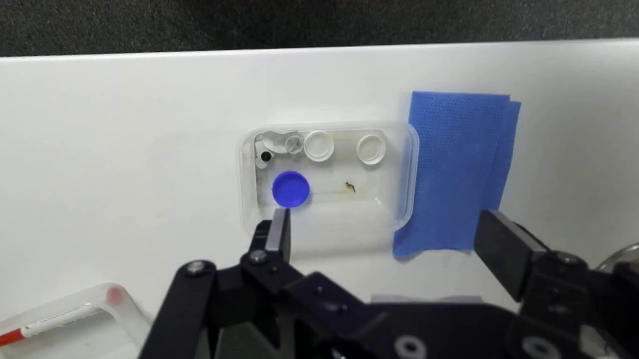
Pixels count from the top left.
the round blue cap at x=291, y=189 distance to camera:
37.7 centimetres
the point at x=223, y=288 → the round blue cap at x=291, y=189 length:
26.8 centimetres
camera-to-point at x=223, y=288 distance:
11.0 centimetres
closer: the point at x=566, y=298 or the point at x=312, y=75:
The point at x=566, y=298
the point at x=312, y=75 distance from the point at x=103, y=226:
25.3 centimetres
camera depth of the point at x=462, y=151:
39.6 centimetres
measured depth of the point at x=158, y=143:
34.5 centimetres
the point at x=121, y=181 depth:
35.0 centimetres
